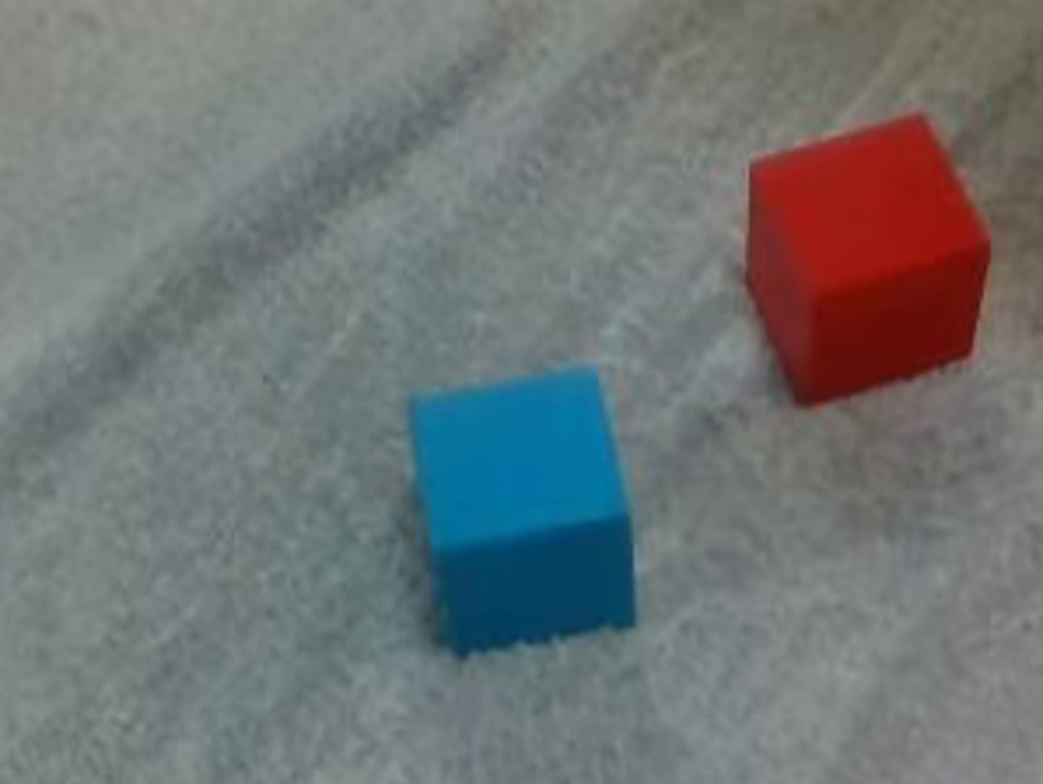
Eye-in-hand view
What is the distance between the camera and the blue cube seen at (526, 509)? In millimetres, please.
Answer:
around 389 mm
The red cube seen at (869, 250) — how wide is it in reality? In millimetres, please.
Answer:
around 47 mm
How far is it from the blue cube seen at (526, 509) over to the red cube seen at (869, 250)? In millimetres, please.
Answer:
around 85 mm
